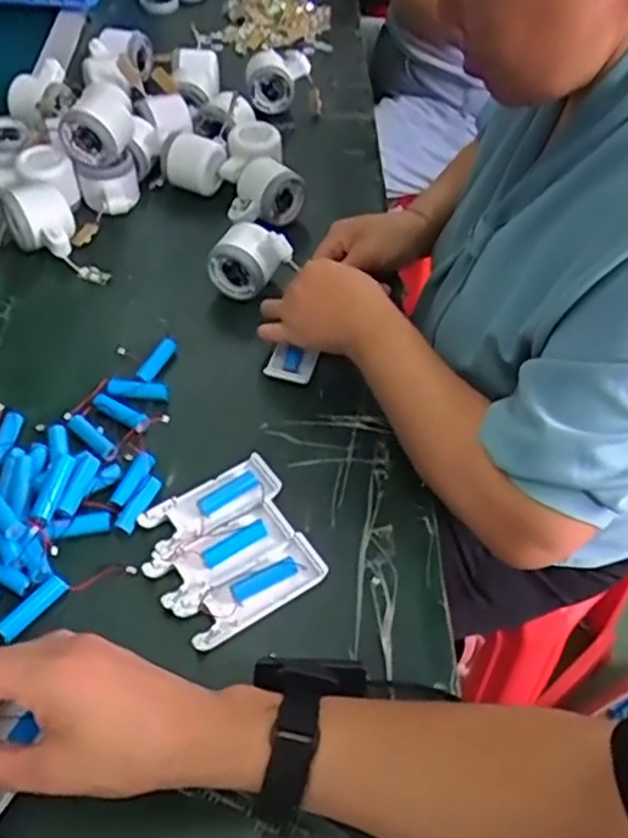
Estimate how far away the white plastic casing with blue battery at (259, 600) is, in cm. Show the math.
Edges: (191, 641), (318, 555)
Physical span ~ 10.9 cm
Apparent span = sqrt((318 - 191)**2 + (641 - 555)**2) = 153 px
Focal length ~ 720 px
Depth = focal length * physical span / apparent span = 720 * 10.9 / 153 = 51.3 cm
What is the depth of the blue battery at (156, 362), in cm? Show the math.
Edges: (174, 339), (140, 380)
Physical span ~ 4.7 cm
Apparent span = sqrt((174 - 140)**2 + (380 - 339)**2) = 53 px
Depth = focal length * physical span / apparent span = 720 * 4.7 / 53 = 63.8 cm
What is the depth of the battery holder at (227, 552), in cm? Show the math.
Edges: (161, 599), (278, 508)
Physical span ~ 10.6 cm
Apparent span = sqrt((278 - 161)**2 + (599 - 508)**2) = 148 px
Depth = focal length * physical span / apparent span = 720 * 10.6 / 148 = 51.6 cm
